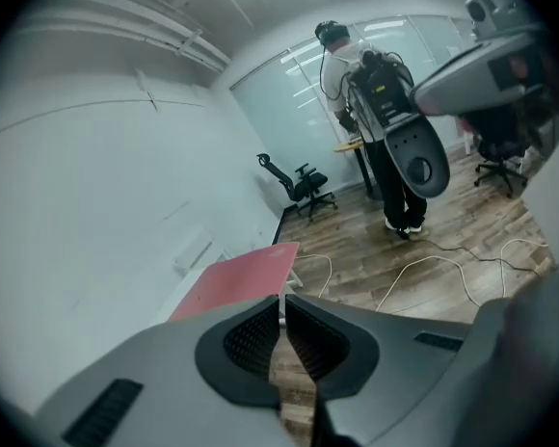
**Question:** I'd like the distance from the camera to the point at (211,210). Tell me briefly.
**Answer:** Looks like 1.16 metres.

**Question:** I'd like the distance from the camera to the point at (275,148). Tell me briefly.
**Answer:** Looks like 2.15 metres.

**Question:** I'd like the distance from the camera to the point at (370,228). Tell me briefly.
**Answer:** Looks like 1.26 metres.

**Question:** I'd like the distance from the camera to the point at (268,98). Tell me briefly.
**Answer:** Looks like 1.77 metres.

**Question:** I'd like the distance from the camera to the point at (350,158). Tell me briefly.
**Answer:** Looks like 2.01 metres.

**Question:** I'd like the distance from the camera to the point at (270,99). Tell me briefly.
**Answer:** Looks like 1.78 metres.

